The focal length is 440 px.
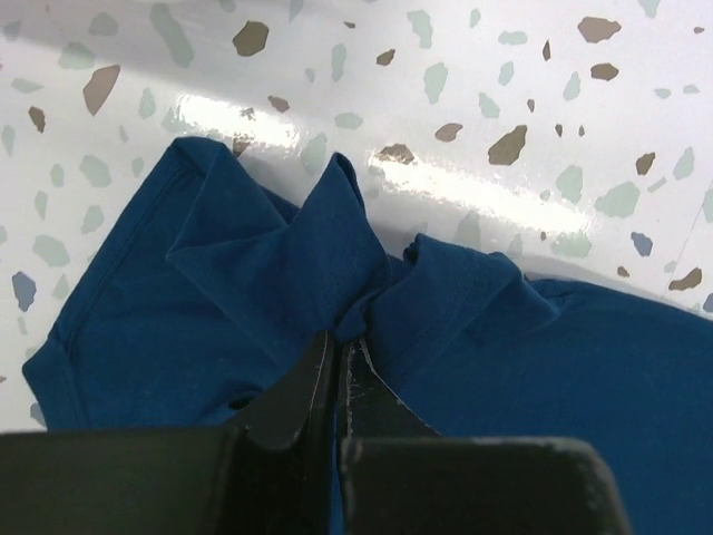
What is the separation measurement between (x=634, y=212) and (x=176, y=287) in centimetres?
24.8

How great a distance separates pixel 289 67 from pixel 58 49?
0.374 feet

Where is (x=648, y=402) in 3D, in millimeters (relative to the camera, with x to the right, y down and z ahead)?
(167, 77, 251)

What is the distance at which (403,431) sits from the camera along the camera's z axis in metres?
0.073

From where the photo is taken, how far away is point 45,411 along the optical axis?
0.790ft

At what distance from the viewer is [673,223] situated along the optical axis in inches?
9.15

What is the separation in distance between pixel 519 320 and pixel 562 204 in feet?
0.216

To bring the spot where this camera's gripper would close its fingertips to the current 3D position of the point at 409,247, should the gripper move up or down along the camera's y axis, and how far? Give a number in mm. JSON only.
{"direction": "up", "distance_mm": 36}

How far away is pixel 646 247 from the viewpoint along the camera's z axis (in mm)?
235

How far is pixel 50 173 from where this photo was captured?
0.223m

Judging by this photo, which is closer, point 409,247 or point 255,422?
point 255,422

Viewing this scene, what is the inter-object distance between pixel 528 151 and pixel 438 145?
0.047 meters

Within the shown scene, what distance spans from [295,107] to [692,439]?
11.65 inches

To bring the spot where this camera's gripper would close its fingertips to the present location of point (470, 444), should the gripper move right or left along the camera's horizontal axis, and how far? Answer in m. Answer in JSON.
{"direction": "right", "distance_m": 0.016}

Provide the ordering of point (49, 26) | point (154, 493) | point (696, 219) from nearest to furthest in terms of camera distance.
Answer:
point (154, 493) → point (49, 26) → point (696, 219)

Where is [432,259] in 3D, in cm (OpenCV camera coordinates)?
(2.7, -0.5, 17.2)

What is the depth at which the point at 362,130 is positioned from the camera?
0.222 metres

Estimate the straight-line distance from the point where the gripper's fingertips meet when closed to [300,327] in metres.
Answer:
0.016

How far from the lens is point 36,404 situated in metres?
0.246

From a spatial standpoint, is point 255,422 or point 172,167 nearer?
point 255,422

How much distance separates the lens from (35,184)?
22.4cm

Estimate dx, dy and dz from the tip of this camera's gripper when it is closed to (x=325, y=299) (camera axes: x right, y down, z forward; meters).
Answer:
(-0.005, -0.015, -0.001)

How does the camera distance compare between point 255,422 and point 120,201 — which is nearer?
point 255,422

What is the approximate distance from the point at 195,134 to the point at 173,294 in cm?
8.4

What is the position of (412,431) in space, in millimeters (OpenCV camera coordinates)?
(8, 27, 74)

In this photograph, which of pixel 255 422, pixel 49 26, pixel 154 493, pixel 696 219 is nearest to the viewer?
pixel 154 493

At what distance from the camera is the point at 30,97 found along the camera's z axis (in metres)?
0.216
